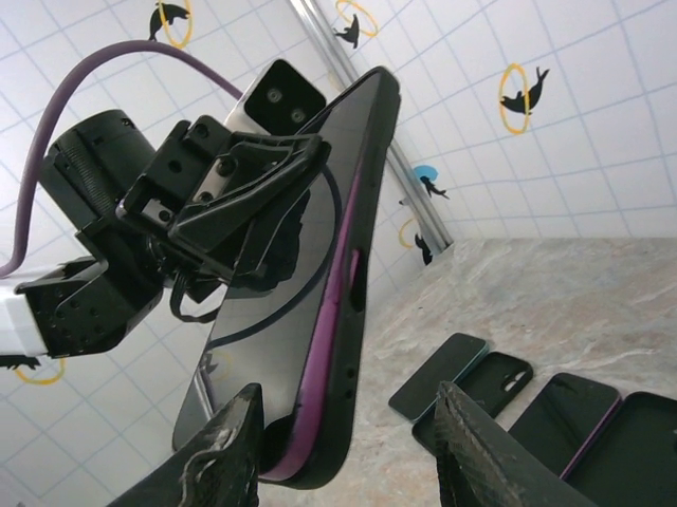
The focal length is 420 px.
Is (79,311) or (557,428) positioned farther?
(557,428)

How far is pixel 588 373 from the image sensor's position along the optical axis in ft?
1.39

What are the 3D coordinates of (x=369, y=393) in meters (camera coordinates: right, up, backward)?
(0.040, -0.206, -0.612)

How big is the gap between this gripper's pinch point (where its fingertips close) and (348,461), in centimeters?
47.5

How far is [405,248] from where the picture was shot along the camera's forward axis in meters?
0.95

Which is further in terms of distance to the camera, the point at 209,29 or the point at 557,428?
the point at 209,29

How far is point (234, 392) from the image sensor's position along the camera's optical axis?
126 millimetres

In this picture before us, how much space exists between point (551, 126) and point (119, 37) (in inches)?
28.04

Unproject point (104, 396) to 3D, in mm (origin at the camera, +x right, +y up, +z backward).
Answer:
(-407, -244, -700)

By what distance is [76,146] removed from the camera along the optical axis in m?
0.24

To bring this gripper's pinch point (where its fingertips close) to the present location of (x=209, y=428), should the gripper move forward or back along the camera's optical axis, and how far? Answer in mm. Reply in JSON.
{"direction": "back", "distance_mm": 24}

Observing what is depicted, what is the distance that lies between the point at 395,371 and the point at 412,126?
0.48m

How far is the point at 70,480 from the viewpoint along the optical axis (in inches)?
26.90

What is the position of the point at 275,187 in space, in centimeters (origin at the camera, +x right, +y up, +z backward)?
(-2.8, 2.8, -17.1)

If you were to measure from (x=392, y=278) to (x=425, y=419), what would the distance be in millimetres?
467

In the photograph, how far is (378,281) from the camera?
91.8 cm

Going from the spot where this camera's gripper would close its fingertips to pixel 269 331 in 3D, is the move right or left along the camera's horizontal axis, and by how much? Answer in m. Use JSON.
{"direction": "left", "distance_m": 0.025}

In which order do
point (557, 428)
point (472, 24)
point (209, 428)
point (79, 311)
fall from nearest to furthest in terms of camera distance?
point (209, 428) < point (79, 311) < point (557, 428) < point (472, 24)

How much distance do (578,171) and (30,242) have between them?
0.85m

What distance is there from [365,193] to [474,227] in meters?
0.79

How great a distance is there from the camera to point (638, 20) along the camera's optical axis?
436 millimetres

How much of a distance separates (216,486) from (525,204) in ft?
2.44

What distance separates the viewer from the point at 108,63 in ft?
2.27

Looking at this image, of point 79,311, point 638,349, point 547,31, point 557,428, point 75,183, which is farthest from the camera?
point 547,31

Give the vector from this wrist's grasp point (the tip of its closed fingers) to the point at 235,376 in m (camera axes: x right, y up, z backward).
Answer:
(-0.036, -0.005, -0.038)

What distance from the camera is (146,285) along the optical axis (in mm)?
292

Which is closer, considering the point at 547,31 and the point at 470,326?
the point at 547,31
